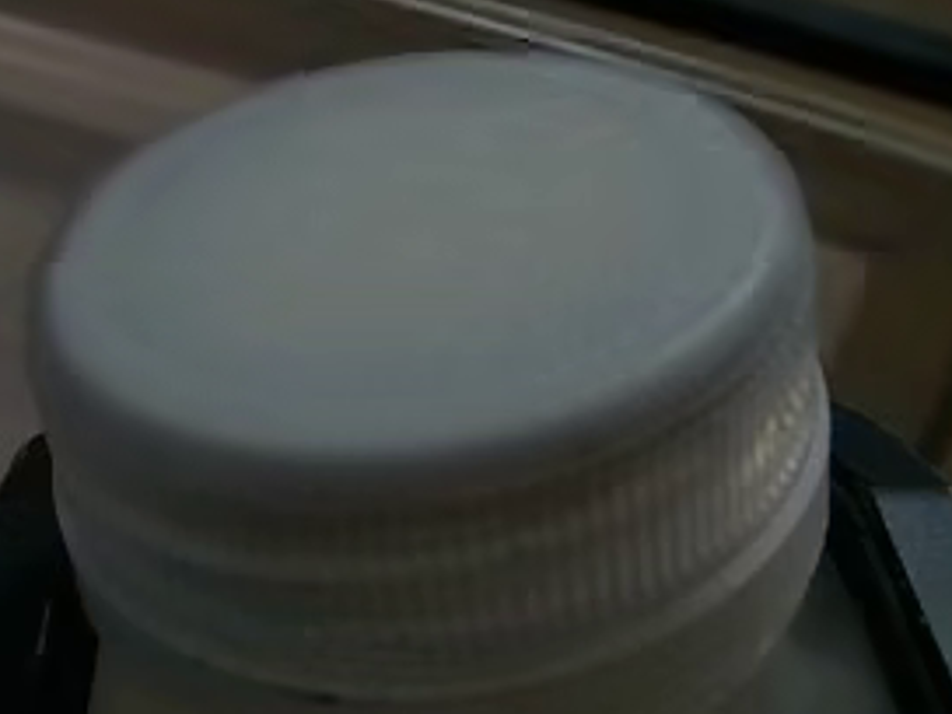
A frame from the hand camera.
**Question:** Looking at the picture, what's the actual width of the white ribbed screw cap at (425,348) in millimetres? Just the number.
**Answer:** 38

